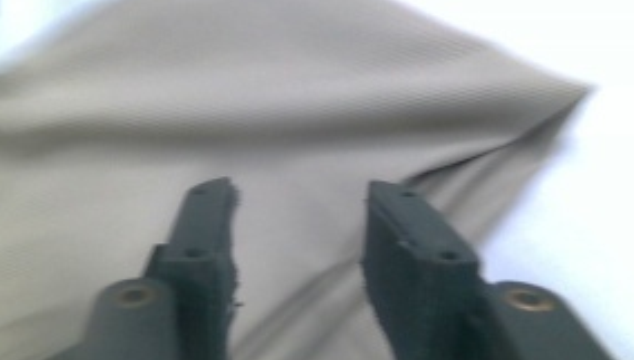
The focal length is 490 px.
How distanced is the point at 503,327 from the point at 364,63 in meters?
0.15

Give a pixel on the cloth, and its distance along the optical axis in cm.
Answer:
(554,95), 18.8 cm

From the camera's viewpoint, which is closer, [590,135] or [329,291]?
[329,291]

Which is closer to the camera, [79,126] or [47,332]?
[47,332]

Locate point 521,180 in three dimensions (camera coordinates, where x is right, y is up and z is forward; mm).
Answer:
(68, 0, 174)

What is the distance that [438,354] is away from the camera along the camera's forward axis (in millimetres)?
78

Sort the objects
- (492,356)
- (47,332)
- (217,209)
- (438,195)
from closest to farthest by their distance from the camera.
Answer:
(492,356) → (217,209) → (47,332) → (438,195)

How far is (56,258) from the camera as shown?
15.7 centimetres

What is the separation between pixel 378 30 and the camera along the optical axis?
20.7 centimetres

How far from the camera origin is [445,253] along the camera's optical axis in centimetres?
7.9

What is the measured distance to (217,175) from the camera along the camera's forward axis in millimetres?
177

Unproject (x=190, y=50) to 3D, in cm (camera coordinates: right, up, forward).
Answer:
(-5.4, 5.5, 20.3)

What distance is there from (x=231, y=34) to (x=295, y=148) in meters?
0.06

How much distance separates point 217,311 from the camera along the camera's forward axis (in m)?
0.07

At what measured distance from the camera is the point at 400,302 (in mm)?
83

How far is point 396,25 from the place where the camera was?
20.8 cm

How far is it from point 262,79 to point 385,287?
12.6 cm

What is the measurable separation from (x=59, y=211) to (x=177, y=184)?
0.04m
